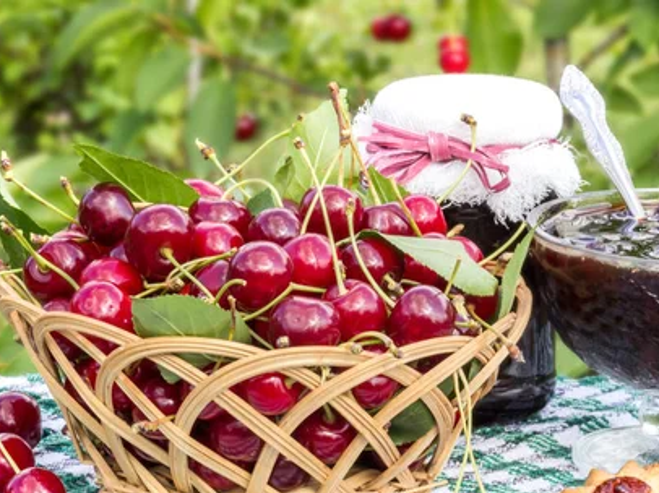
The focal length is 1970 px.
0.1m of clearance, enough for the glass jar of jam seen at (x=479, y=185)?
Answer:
Yes
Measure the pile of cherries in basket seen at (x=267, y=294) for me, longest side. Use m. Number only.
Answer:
0.170
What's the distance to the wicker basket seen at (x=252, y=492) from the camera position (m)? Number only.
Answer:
0.723
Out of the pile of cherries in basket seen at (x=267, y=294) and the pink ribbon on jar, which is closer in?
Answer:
pile of cherries in basket
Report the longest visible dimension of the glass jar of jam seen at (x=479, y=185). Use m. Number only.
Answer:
0.141
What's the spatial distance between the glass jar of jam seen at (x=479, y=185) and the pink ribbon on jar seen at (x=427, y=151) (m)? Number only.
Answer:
0.026
